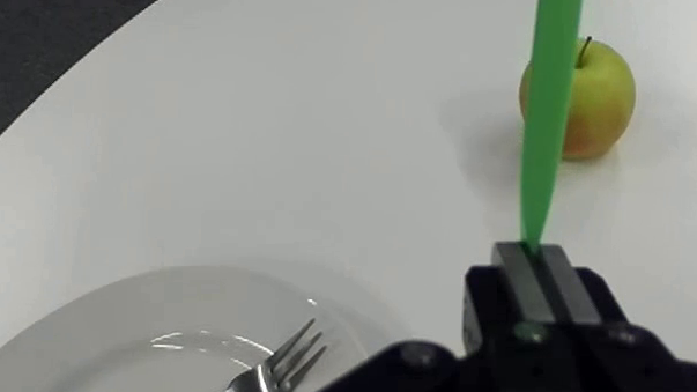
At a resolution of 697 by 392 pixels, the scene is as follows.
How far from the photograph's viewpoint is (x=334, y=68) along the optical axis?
0.612 meters

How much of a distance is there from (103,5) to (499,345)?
2.355 m

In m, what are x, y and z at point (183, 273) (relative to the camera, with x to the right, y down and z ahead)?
(-0.095, 0.045, 0.461)

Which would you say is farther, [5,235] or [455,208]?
[5,235]

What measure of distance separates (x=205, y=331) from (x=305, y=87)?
23.1cm

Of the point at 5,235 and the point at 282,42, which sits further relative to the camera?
the point at 282,42

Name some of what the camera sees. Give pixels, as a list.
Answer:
- straw (558, 6)

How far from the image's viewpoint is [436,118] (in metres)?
0.542

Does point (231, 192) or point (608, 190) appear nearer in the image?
point (608, 190)

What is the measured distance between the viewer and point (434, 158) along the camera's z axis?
20.24 inches

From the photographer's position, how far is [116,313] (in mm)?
455

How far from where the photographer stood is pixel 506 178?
1.599 feet

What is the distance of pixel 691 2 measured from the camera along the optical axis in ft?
1.858

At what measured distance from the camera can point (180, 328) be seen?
445 millimetres

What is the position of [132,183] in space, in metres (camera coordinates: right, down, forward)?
(-0.154, -0.009, 0.571)

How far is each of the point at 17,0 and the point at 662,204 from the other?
238.0 cm

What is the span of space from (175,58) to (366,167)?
0.780 feet

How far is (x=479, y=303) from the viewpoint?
0.147 meters
